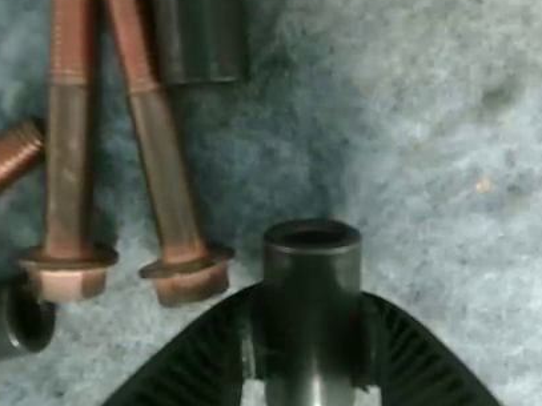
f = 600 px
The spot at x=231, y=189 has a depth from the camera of 5.5 inches.
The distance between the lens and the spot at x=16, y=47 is 5.6 inches.
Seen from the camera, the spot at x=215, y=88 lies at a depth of 5.3 inches.
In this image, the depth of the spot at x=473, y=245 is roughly 5.2 inches.
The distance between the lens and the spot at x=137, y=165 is 5.6 inches.
